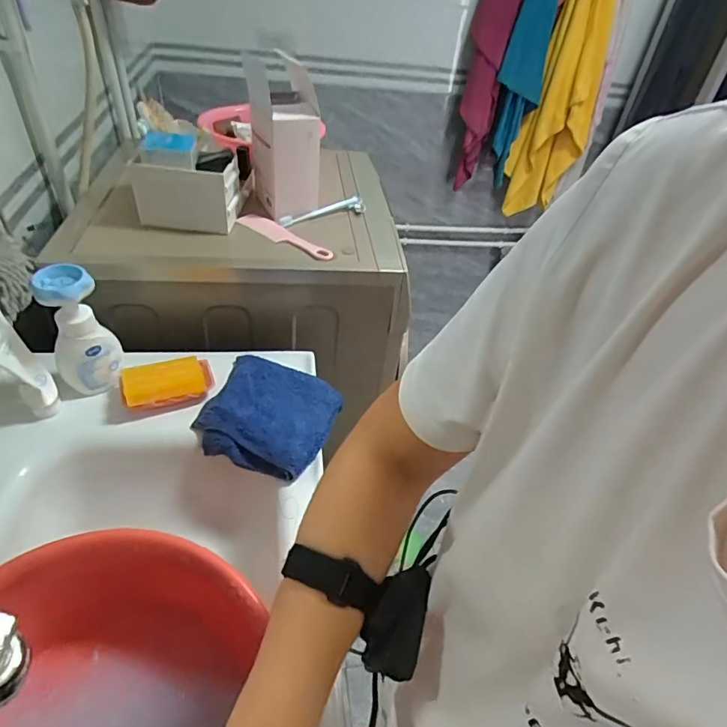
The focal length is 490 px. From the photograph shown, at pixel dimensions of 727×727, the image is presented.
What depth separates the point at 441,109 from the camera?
2.31 m

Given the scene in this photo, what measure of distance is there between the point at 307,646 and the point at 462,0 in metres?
2.30

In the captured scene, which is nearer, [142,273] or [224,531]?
[224,531]

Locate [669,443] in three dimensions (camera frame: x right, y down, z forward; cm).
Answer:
(12.2, 3.2, 19.4)

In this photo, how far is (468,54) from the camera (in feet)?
6.17

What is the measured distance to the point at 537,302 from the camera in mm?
250

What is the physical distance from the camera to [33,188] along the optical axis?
35.15 inches

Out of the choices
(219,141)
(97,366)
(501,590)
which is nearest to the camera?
(501,590)

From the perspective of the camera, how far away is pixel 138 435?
0.70 meters

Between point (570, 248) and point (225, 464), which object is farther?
point (225, 464)

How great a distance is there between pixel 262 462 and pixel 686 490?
547mm

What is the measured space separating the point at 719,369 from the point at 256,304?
779mm

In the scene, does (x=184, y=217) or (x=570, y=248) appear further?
(x=184, y=217)

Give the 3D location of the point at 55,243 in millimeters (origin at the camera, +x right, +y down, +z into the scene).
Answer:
(-476, -184, 749)

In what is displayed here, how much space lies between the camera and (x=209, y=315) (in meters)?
0.85

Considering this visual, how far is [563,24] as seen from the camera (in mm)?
1830

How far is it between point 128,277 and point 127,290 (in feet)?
0.09

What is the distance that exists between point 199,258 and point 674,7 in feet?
7.12

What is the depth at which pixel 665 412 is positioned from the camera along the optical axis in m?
0.20

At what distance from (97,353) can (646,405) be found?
2.269ft

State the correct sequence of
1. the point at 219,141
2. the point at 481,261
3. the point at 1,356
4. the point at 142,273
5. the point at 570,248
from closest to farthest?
the point at 570,248, the point at 1,356, the point at 142,273, the point at 219,141, the point at 481,261

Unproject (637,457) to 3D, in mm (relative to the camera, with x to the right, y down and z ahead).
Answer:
(117, 40, 207)

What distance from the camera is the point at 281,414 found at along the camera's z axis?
2.326ft
